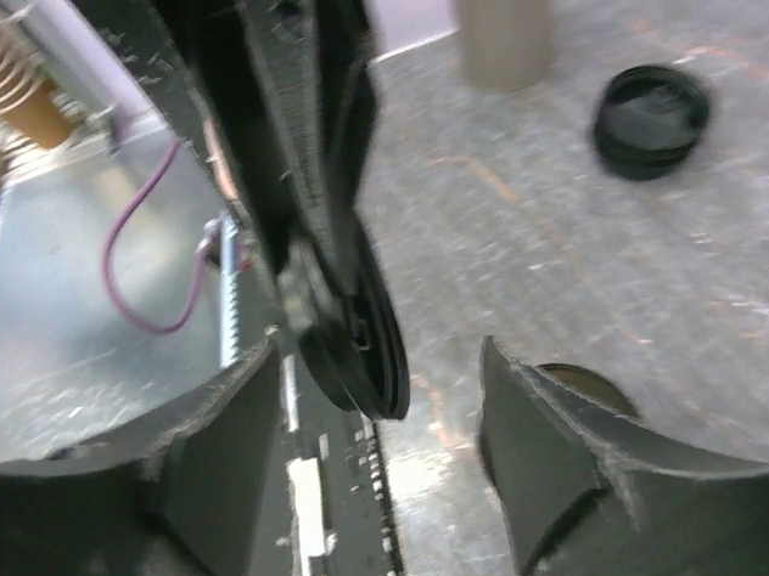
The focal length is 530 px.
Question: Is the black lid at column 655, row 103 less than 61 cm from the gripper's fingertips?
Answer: yep

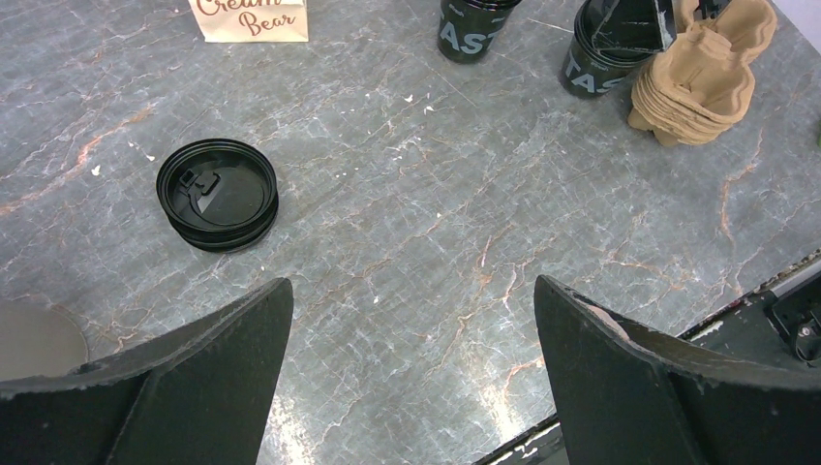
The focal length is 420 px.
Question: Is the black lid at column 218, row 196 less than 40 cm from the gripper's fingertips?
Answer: yep

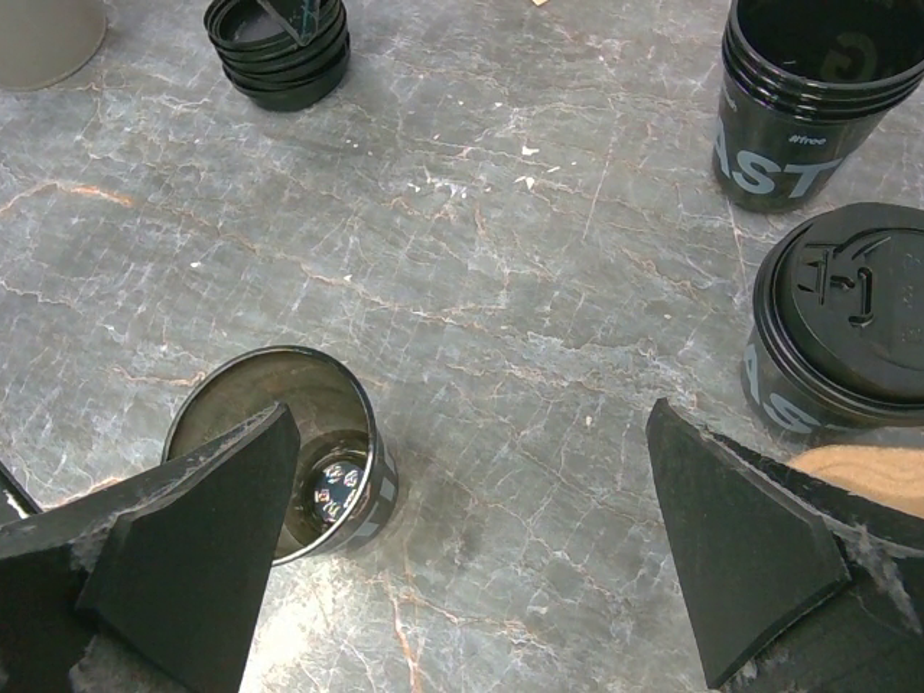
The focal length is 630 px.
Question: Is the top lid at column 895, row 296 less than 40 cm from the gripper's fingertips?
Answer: yep

